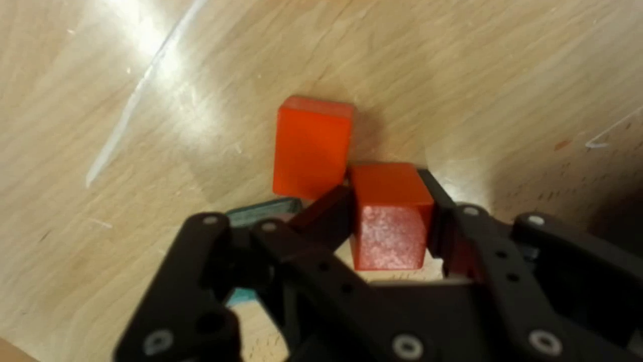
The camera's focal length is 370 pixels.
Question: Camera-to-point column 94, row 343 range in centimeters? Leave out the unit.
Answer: 24.7

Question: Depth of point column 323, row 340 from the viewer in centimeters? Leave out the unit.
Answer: 7.8

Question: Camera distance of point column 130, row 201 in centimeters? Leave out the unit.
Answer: 19.2

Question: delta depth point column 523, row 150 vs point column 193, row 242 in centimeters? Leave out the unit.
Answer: 4.9

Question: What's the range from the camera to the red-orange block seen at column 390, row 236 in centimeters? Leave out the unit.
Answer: 14.1

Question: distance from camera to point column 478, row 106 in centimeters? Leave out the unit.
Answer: 15.0

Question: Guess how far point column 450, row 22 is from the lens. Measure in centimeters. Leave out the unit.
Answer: 13.8

